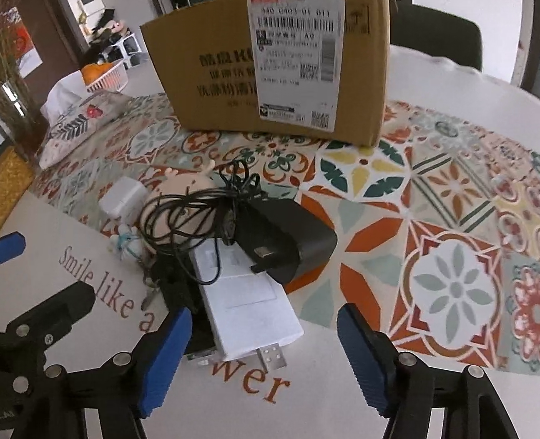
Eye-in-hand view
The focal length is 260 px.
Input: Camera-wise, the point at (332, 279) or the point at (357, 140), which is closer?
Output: the point at (332, 279)
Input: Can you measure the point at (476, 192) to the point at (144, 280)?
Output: 30.3 cm
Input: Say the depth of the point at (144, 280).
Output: 18.6 cm
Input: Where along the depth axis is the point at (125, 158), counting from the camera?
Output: 30.7 cm
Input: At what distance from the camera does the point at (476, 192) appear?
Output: 18.1 cm
